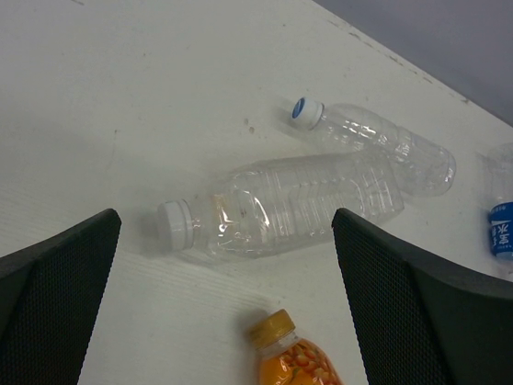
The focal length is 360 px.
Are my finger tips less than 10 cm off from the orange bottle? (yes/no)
No.
